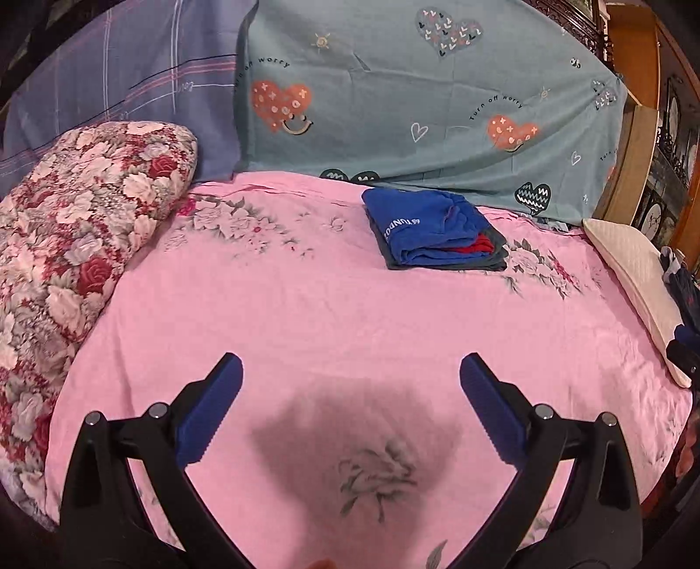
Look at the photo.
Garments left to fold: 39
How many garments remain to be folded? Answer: 39 garments
Give the depth of the spot at (425,232) relative to the camera. Answer: ~40.5 cm
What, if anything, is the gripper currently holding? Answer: The gripper is not holding anything; its jaws are open and empty.
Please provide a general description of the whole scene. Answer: The view shows a bed covered with a pink floral sheet, with a small stack of folded clothes lying toward the far side. Blue and teal fabrics hang behind the bed, and a bulky floral-patterned item rests on the left. Two open gripper jaws with blue pads extend into the foreground.
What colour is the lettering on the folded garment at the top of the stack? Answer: The lettering on the garment is white.
